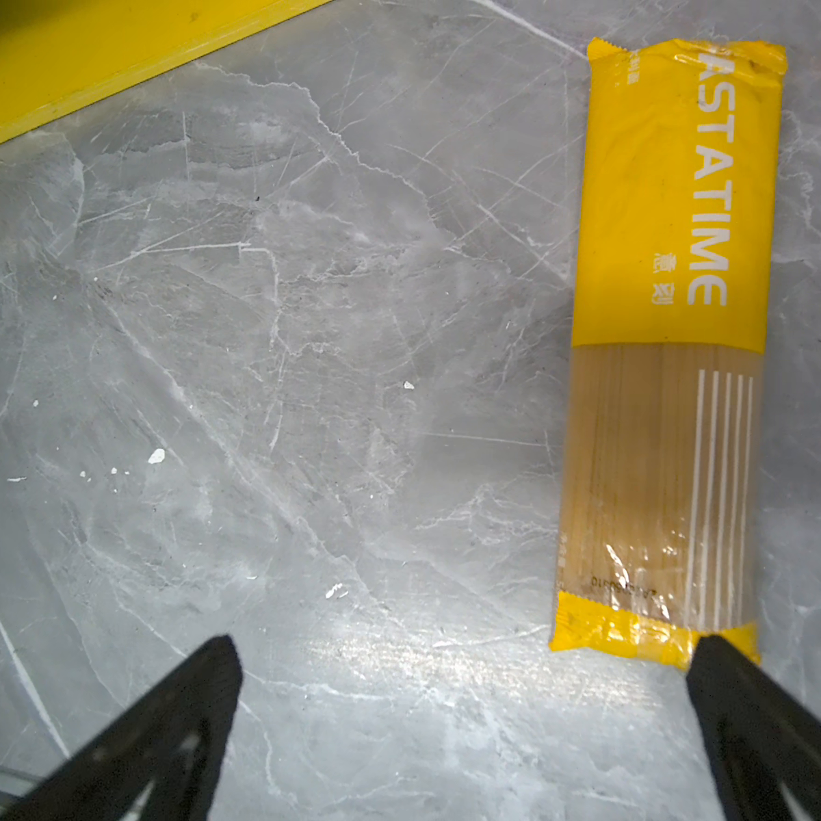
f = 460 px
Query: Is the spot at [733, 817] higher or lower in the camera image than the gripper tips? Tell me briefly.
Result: In the camera image, the spot at [733, 817] appears lower than the gripper tips.
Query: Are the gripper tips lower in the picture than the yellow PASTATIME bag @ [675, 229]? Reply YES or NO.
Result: YES.
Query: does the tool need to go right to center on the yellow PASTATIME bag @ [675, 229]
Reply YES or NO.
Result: YES
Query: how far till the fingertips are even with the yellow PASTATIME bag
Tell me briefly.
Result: Approximately 5.9 inches.
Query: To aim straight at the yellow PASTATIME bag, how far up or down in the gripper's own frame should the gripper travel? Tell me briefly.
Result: You need 2.3 inches up.
